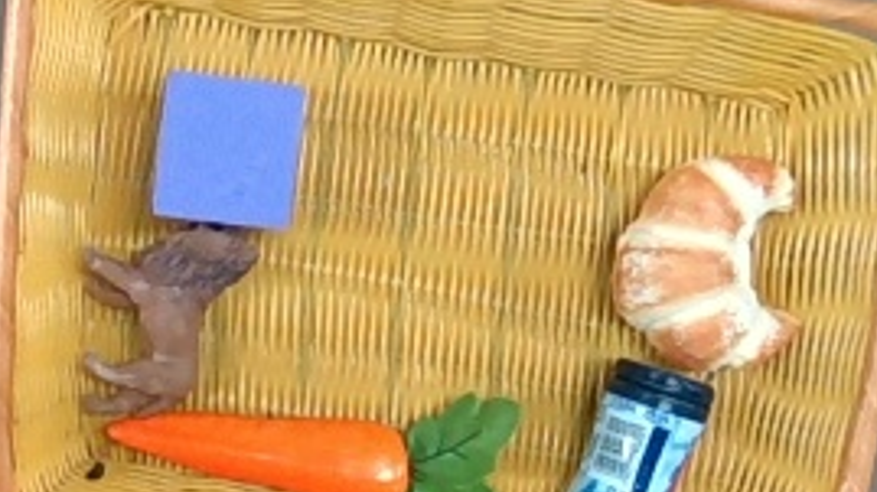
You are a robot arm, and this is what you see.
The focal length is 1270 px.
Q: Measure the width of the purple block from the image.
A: About 5.9 cm across.
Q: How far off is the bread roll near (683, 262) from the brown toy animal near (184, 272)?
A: Estimated: 22.4 cm.
